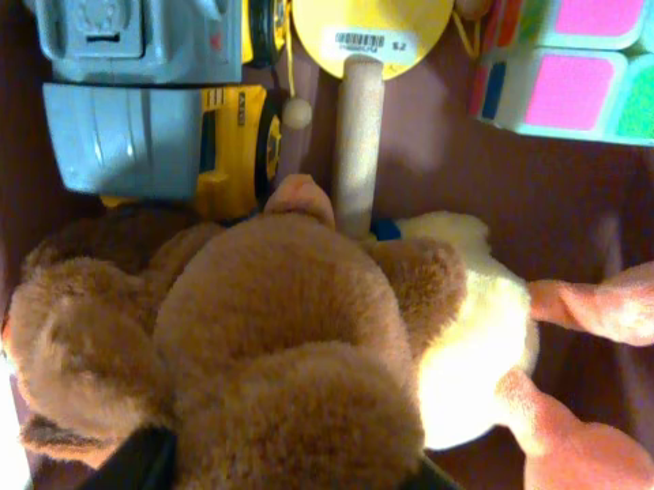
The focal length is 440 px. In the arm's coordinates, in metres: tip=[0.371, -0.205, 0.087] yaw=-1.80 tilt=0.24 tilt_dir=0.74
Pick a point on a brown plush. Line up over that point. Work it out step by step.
Brown plush: pixel (232, 335)
Where the gripper would land: (314, 257)
Offset right in the picture ≈ -0.003 m
Offset up in the picture ≈ 0.022 m (measured parallel to the ground, though from here the point appears below the landing spot)
Picture right, in the arm's axes = (cos(yaw), sin(yaw)) = (cos(-1.80), sin(-1.80)) = (-0.227, -0.974)
Picture up, in the arm's axes = (-sin(yaw), cos(yaw)) = (0.974, -0.227)
Move = offset right × picture right + offset up × picture up = -0.003 × (-0.227, -0.974) + 0.022 × (0.974, -0.227) = (0.022, -0.002) m
Target = tip + move = (0.371, -0.205) + (0.022, -0.002) = (0.393, -0.207) m
Distance to move = √(0.022² + (-0.002)²) = 0.022 m
Lined up before moving (within 0.02 m)? 0.022 ≥ 0.02, so no
